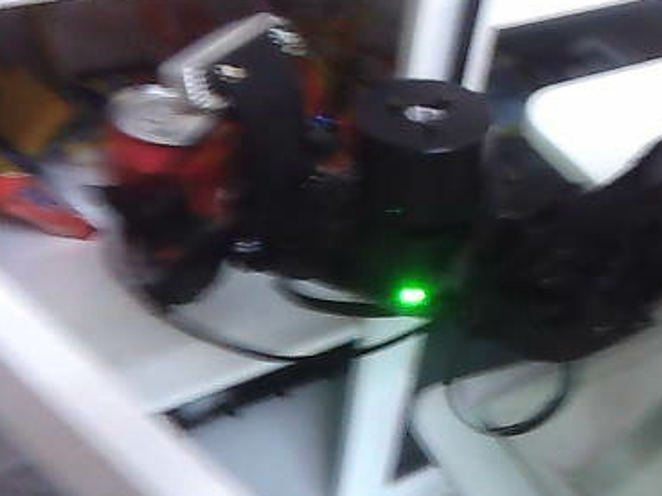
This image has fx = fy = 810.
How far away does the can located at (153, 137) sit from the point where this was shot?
In camera coordinates, the can located at (153, 137) has a depth of 421 millimetres.
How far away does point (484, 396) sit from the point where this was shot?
In camera coordinates, point (484, 396) has a depth of 894 millimetres.
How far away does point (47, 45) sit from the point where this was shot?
In camera coordinates, point (47, 45) has a depth of 1002 millimetres.
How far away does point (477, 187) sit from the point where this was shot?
In camera coordinates, point (477, 187) has a depth of 360 millimetres.
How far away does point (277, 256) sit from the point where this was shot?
In camera coordinates, point (277, 256) has a depth of 429 millimetres.
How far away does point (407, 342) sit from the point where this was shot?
In camera coordinates, point (407, 342) has a depth of 861 millimetres.
